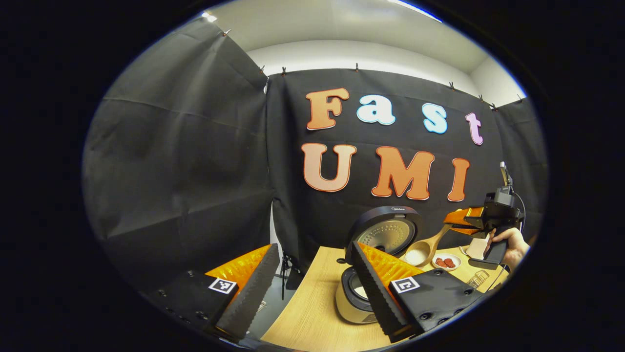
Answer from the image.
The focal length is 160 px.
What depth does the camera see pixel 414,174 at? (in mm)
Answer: Around 759 mm.
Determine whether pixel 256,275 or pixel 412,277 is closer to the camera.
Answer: Pixel 412,277.
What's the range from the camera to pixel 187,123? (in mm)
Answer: Around 387 mm.
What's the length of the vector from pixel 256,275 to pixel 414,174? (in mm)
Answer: Around 922 mm.
